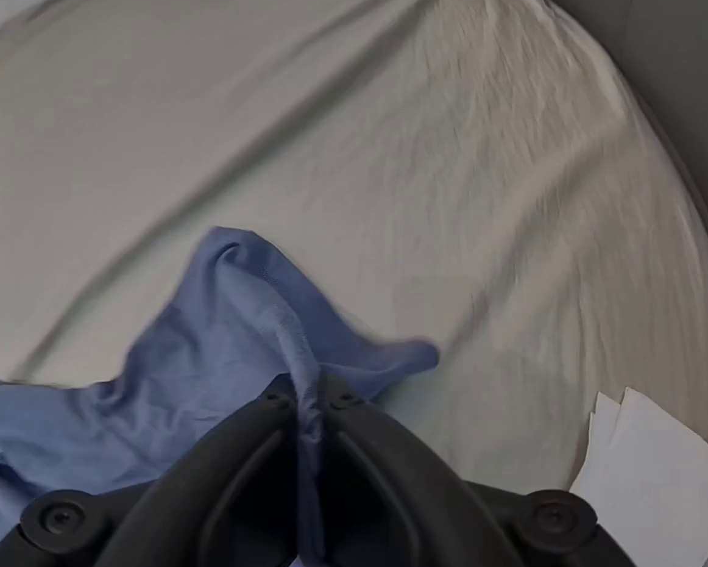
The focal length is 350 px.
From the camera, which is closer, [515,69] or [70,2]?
[515,69]

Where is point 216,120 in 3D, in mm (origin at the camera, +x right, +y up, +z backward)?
(-119, 141, -262)

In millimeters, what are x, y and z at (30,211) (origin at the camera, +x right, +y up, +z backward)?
(-305, 58, -225)

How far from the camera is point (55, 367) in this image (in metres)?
0.175

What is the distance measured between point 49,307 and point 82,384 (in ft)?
0.238

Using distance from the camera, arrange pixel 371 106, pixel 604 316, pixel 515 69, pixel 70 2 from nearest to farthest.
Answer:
pixel 604 316
pixel 371 106
pixel 515 69
pixel 70 2

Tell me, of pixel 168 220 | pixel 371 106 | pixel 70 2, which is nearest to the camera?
pixel 168 220

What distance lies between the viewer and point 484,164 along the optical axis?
0.795ft

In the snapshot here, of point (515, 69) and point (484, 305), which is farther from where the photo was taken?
point (515, 69)

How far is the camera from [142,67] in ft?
1.011

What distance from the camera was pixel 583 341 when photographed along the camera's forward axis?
188 mm

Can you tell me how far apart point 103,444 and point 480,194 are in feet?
0.942

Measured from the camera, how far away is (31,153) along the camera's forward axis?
0.844 ft

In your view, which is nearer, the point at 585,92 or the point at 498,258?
the point at 498,258

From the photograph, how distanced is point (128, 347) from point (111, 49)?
0.463 meters

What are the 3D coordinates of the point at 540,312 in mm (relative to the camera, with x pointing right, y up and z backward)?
(114, -20, -195)

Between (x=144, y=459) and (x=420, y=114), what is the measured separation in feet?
1.022

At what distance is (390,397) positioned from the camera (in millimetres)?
178

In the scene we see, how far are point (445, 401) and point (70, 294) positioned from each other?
0.259 m

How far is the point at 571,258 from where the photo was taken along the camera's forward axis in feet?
0.687

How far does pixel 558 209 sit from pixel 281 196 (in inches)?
7.96

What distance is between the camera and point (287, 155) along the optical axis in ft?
0.804

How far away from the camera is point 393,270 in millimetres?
208
